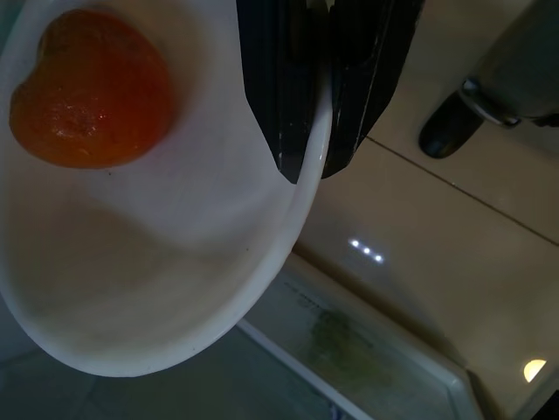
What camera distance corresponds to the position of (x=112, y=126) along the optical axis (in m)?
0.12

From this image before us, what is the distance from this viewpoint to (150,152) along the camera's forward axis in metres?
0.15

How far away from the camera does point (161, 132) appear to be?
0.440ft

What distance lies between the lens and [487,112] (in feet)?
1.24

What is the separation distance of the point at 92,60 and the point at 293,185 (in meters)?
0.08

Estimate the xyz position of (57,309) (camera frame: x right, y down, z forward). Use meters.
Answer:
(-0.080, 0.034, 0.124)

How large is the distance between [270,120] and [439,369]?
20.39 inches

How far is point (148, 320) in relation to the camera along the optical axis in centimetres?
11.2

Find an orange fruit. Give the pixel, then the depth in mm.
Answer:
(92, 88), 120 mm

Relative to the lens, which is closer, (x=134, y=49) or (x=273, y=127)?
(x=273, y=127)

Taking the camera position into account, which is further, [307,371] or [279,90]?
[307,371]

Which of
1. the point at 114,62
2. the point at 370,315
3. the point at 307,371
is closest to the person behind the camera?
the point at 114,62

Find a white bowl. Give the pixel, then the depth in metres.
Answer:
(156, 262), 0.138 metres

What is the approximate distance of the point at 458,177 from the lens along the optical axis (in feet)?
1.81

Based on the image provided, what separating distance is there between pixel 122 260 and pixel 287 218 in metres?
0.09

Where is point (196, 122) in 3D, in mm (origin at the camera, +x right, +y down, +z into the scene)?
(-32, -37, 137)

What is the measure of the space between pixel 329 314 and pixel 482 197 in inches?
12.21

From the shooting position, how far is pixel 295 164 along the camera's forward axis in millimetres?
85

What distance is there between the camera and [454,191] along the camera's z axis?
55.6 cm
